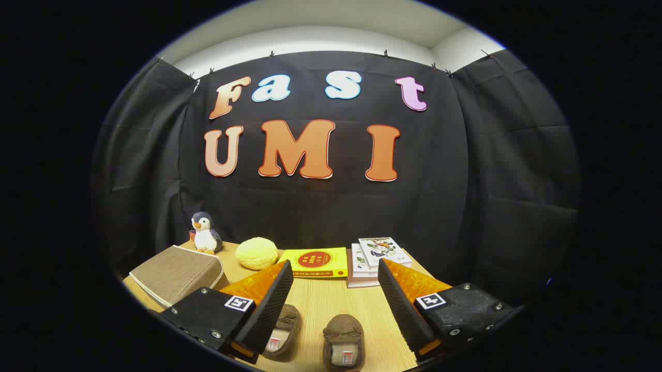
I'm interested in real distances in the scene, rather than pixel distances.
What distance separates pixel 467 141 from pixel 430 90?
1.497 feet

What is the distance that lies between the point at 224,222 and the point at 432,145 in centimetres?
132.6

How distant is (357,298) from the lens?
0.399 meters

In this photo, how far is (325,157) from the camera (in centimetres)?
80.8

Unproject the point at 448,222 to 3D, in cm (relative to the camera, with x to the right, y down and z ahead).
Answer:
(66.1, 20.3, 82.1)

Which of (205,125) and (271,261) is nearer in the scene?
(271,261)

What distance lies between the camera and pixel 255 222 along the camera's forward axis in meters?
0.838

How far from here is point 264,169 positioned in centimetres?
81.1

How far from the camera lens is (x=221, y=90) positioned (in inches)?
30.00

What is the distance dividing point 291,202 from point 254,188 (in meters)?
0.219

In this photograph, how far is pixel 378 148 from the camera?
2.689ft

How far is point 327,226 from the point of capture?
0.842 meters

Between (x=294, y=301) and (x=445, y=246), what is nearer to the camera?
(x=294, y=301)

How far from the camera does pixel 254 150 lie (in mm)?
801

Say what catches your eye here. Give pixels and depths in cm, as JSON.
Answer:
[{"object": "table", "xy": [320, 305], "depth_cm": 36.9}]

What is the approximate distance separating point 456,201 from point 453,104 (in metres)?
0.718

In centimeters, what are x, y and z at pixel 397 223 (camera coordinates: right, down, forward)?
(34.2, 19.2, 86.8)
